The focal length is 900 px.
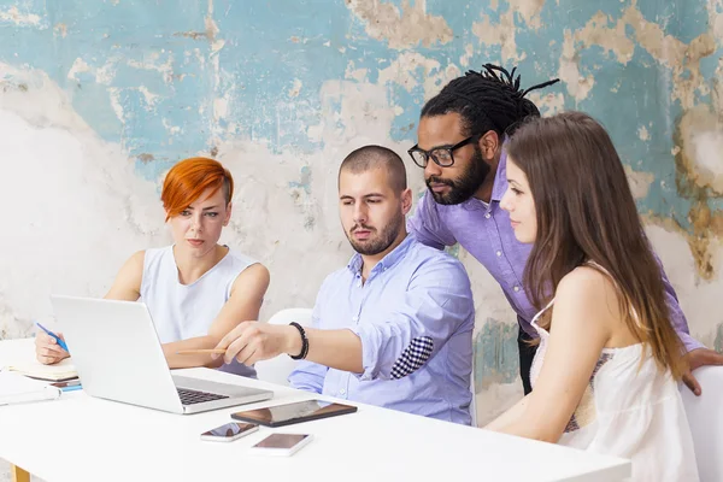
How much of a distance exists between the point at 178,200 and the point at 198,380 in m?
0.80

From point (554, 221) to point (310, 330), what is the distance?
60 cm

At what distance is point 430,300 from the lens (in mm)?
2268

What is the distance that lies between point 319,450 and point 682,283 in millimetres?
3696

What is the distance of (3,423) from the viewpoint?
5.57 feet

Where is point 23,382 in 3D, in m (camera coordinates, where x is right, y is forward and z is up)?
(-0.76, 2.02, -0.32)

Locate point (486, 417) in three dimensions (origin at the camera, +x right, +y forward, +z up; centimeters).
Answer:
(60, 432, -85)

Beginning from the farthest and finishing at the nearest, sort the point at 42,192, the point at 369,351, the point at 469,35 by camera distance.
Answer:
the point at 469,35
the point at 42,192
the point at 369,351

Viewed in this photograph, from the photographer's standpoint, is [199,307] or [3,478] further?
[3,478]

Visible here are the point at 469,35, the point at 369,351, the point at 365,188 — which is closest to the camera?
the point at 369,351

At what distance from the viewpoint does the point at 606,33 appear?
4562 mm

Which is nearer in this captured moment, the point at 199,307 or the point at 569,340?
the point at 569,340

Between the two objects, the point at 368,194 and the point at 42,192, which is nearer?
the point at 368,194

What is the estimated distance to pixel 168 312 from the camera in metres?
2.81

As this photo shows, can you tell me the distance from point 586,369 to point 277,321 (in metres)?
1.28

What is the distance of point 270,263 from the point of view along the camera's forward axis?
12.6 feet

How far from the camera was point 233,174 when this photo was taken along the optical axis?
375 cm

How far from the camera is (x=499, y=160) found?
2.80m

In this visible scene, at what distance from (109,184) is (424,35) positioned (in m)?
1.60

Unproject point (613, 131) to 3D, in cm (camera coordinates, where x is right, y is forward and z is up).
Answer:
(130, 461, 56)

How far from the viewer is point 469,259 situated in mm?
4258

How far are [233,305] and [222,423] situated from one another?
1068 mm

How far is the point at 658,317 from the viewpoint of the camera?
1.68 metres
